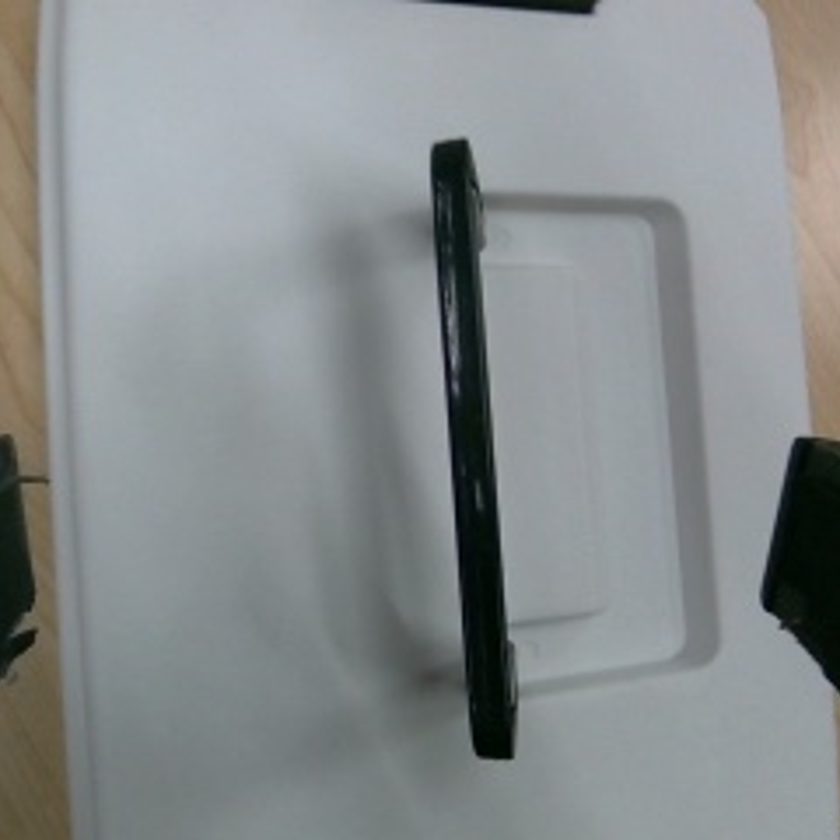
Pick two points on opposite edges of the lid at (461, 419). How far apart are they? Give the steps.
Physical size ~ 17.5 cm
Endpoints: (50, 419), (806, 419)
Apparent size = 806 - 50 = 756 px
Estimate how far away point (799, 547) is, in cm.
8.6
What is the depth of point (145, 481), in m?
0.148
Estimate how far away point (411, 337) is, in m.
0.163
